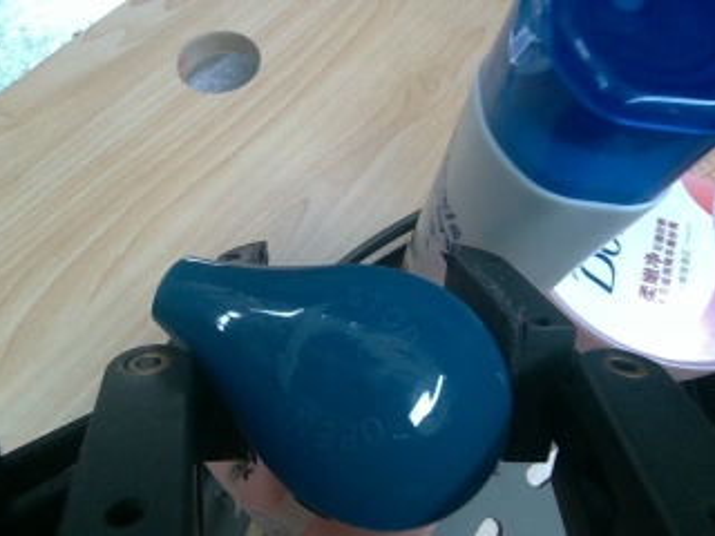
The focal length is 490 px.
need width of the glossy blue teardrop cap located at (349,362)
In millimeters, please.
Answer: 40 millimeters
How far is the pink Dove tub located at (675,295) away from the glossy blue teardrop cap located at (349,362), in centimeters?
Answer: 13.5 centimeters
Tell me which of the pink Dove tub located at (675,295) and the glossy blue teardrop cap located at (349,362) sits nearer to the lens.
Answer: the glossy blue teardrop cap
